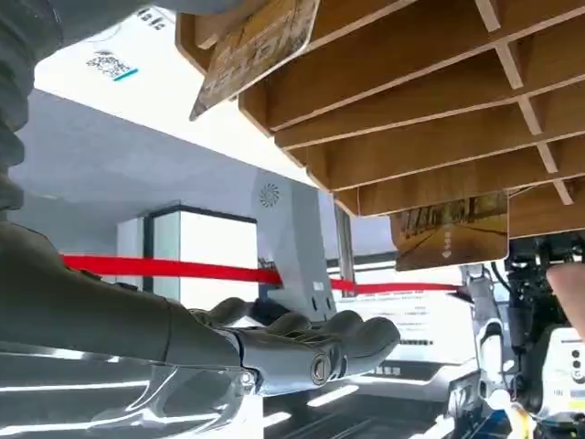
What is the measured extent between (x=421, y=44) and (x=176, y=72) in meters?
0.157

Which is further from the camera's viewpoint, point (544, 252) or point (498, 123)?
point (544, 252)

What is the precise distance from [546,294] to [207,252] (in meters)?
2.607

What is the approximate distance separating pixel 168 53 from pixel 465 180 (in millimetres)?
175

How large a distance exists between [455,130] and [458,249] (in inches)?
2.21

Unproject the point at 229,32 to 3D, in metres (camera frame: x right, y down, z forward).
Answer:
(-0.024, -0.071, 0.149)

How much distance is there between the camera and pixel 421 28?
0.473ft

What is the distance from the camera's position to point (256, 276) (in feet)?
4.430

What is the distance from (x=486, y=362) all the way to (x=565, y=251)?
1.971ft

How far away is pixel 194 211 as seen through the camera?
11.511 feet

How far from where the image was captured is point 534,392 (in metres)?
1.640

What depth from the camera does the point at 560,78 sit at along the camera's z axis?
0.132 meters

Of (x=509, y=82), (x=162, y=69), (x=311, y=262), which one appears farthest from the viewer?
(x=311, y=262)

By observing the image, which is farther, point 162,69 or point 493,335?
point 493,335

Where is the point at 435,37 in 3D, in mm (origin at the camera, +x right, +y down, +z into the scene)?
(51, -64, 140)

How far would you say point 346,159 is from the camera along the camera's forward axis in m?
0.216

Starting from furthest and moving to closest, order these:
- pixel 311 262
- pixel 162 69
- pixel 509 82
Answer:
pixel 311 262
pixel 162 69
pixel 509 82

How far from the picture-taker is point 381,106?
6.61 inches

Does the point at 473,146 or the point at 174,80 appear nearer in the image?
the point at 473,146

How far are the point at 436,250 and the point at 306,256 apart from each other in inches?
48.02

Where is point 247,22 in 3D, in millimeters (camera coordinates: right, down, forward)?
(-16, -71, 141)

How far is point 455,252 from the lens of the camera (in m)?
0.191

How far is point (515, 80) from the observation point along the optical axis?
13.7 centimetres
